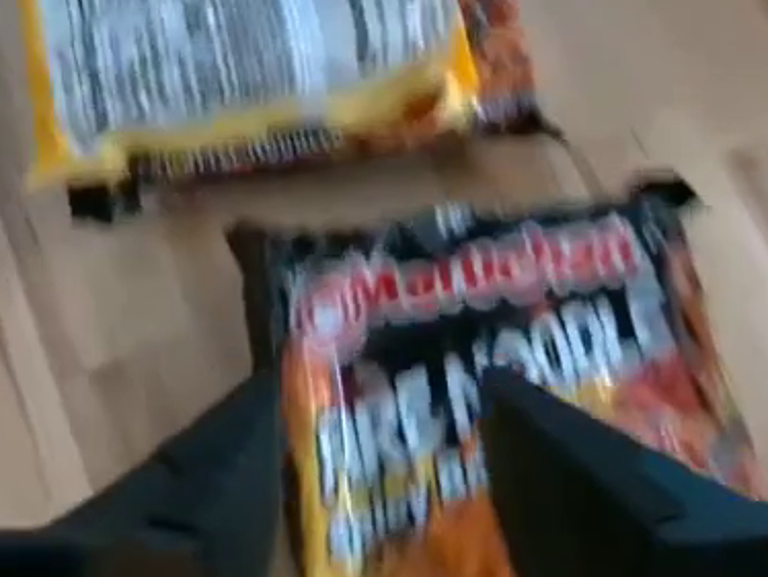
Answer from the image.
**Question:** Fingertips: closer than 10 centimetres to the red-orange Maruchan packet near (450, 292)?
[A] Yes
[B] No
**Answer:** A

